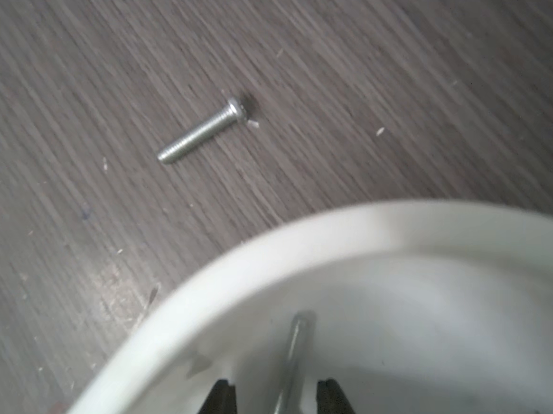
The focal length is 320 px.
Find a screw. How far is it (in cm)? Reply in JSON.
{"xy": [233, 112], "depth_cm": 10.9}
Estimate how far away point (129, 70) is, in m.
0.116
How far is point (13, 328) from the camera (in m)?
0.113
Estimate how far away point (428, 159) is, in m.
0.101
